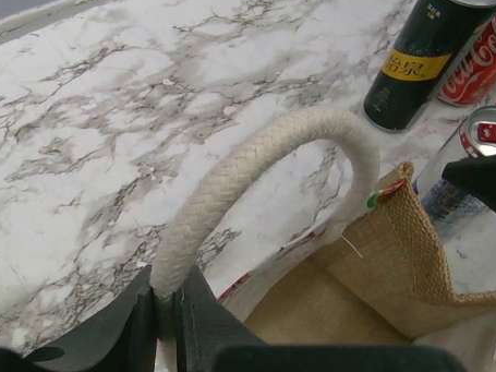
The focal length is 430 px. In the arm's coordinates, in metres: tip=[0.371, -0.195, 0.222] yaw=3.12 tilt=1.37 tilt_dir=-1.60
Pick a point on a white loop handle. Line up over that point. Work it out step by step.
White loop handle: at (240, 170)
Spot straight below the gripper: (172, 369)
Error right in the picture ≈ 0.018 m
Error up in the picture ≈ 0.004 m
Picture right, in the arm's axes = (cos(yaw), sin(yaw)) = (cos(3.12), sin(3.12)) = (-1.000, 0.022)
Picture up, in the arm's axes = (-sin(yaw), cos(yaw)) = (-0.022, -1.000)
Move = error right * picture right + error up * picture up = 0.018 * (-1.000, 0.022) + 0.004 * (-0.022, -1.000) = (-0.018, -0.004) m
Target = tip + move = (0.371, -0.195) + (-0.018, -0.004) = (0.353, -0.199) m
Length of the move = sqrt((-0.018)^2 + (-0.004)^2) = 0.018 m
Lined up before the move (within 0.02 m)? 0.018 < 0.02, so yes
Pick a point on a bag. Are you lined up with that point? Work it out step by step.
Bag: at (373, 285)
Spot straight below the gripper: (172, 369)
Error right in the picture ≈ 0.145 m
Error up in the picture ≈ 0.049 m
Picture right, in the arm's axes = (cos(yaw), sin(yaw)) = (cos(3.12), sin(3.12)) = (-1.000, 0.022)
Picture up, in the arm's axes = (-sin(yaw), cos(yaw)) = (-0.022, -1.000)
Move = error right * picture right + error up * picture up = 0.145 * (-1.000, 0.022) + 0.049 * (-0.022, -1.000) = (-0.146, -0.046) m
Target = tip + move = (0.371, -0.195) + (-0.146, -0.046) = (0.225, -0.241) m
Length of the move = sqrt((-0.146)^2 + (-0.046)^2) = 0.153 m
Lined up (within 0.02 m)? 0.153 >= 0.02, so no
